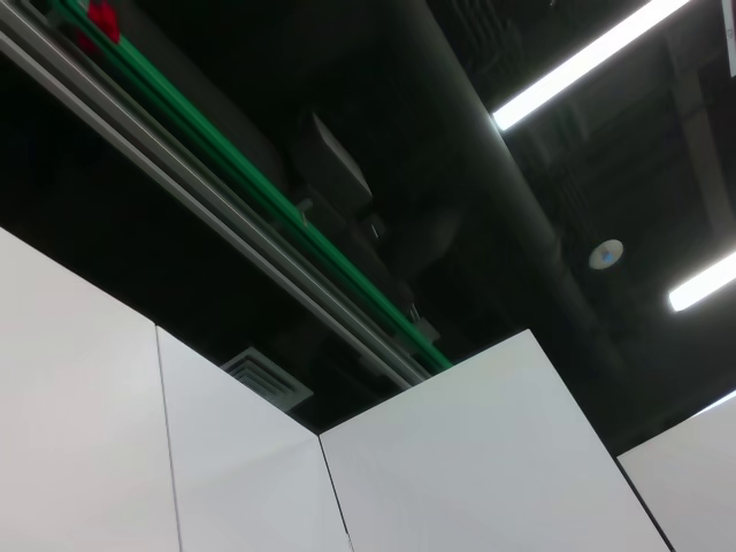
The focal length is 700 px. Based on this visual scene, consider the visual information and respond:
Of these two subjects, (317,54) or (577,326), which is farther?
(577,326)

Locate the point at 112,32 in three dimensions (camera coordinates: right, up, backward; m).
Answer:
(-0.594, 0.591, -1.693)

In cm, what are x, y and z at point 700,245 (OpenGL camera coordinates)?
(158.4, 15.7, -329.4)

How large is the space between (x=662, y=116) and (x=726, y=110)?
282 millimetres

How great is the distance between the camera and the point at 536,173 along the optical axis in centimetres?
273.8

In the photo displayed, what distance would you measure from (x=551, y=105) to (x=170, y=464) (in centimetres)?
219.4

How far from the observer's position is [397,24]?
6.863 ft

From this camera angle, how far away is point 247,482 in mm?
785

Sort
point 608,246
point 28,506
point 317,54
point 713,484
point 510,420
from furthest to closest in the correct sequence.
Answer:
1. point 608,246
2. point 317,54
3. point 713,484
4. point 510,420
5. point 28,506

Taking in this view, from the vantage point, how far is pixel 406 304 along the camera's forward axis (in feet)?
9.724

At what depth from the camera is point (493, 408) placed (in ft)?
3.449

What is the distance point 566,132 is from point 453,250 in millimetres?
619

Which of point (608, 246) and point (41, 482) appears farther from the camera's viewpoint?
point (608, 246)

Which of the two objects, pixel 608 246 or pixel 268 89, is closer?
pixel 268 89

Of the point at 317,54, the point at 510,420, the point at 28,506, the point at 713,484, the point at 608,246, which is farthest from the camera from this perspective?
the point at 608,246

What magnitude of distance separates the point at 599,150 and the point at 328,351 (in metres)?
1.314

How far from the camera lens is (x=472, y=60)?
2.309 metres

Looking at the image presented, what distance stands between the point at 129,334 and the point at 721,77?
8.517ft

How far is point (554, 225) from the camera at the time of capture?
116.62 inches

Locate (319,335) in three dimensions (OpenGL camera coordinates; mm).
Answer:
(-154, -210, -2612)

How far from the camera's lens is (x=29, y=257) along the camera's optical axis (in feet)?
2.176

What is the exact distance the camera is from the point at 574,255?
3126 millimetres

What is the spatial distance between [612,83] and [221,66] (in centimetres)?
138.7
